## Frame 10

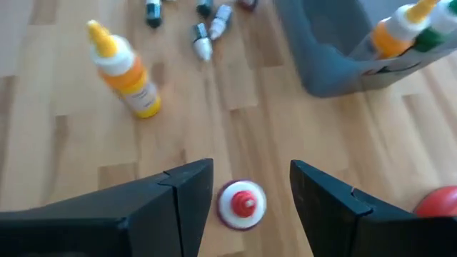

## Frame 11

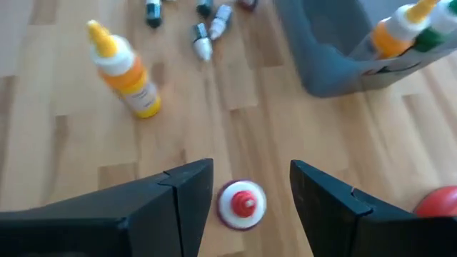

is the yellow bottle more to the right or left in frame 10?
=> left
